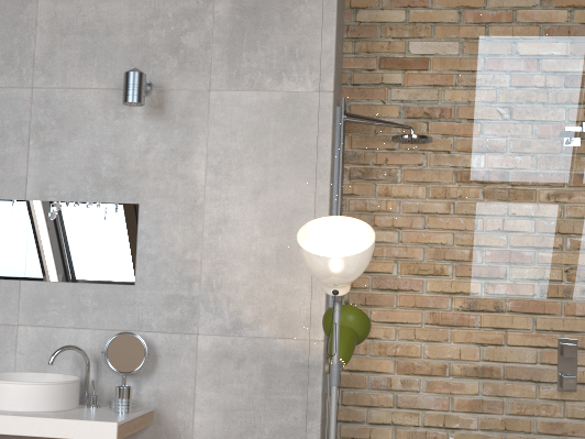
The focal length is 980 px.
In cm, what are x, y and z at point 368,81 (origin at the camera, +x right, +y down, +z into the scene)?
(30, -53, 380)

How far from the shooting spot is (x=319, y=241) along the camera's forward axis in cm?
336

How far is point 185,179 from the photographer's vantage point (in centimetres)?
451

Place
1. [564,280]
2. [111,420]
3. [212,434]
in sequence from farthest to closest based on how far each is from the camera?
[212,434]
[111,420]
[564,280]

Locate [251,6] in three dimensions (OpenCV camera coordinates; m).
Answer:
(-0.19, -0.99, 4.53)

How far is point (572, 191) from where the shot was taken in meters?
3.67

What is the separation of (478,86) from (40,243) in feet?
7.09

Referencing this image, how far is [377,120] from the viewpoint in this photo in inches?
149

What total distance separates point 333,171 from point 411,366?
804 millimetres

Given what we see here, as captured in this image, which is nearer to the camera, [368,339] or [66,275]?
[368,339]

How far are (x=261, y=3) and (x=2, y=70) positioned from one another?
4.22ft

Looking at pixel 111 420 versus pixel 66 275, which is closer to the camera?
pixel 111 420

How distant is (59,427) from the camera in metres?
3.91

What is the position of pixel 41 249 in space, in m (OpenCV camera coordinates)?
(-1.18, 0.14, 4.56)

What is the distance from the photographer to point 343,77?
381 cm

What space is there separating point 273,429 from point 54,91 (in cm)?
189

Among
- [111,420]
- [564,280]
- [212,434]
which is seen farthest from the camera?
[212,434]

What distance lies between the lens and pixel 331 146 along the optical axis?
3796 millimetres

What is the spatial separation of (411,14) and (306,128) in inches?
33.9

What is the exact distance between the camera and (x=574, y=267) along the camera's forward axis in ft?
12.0

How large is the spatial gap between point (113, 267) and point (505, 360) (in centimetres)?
186

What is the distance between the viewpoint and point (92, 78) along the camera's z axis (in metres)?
4.60
